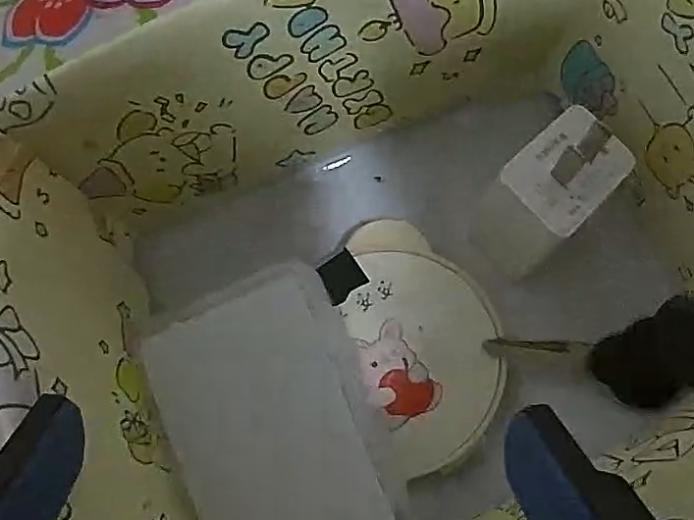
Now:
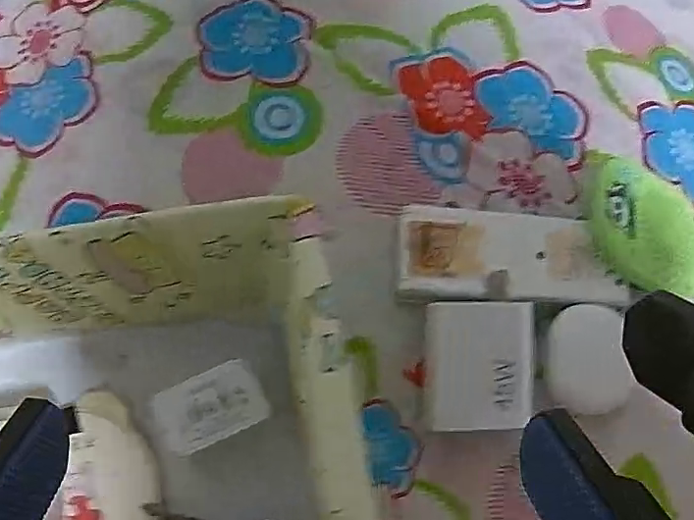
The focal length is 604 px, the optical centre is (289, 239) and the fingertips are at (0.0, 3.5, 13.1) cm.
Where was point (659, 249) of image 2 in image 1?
out of view
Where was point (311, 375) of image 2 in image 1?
out of view
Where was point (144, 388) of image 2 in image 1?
[421, 206]
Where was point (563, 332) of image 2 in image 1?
out of view
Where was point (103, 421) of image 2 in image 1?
[395, 256]
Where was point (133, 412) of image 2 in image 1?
[427, 236]
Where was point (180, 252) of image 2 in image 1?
out of view
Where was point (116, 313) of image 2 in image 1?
[384, 101]
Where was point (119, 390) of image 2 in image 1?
[396, 216]
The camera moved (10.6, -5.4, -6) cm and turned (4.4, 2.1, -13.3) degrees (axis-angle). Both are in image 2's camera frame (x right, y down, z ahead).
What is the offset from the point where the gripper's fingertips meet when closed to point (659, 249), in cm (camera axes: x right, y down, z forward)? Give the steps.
Same point in image 1: out of view, so can't triangulate
Estimated depth ≈ 27.7 cm
Right of the camera ≈ 19.5 cm
Down from the camera ≈ 0.5 cm
From the fingertips = (right, down, depth) − fingertips = (19.5, 0.5, 27.7) − (0.0, 3.5, 13.1) = (19.5, -3.0, 14.6) cm
Between the fingers? no
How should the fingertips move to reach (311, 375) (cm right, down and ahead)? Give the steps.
Same point in image 1: out of view, so can't triangulate
Estimated depth ≈ 19.0 cm
Right of the camera = (x − centre x) × depth ÷ focal length = (311 − 289) × 19.0 ÷ 604 = 0.7 cm
Down from the camera = (y − centre y) × depth ÷ focal length = (375 − 239) × 19.0 ÷ 604 = 4.3 cm
From the fingertips = (right, down, depth) − fingertips = (0.7, 4.3, 19.0) − (0.0, 3.5, 13.1) = (0.7, 0.8, 5.9) cm
Between the fingers? no
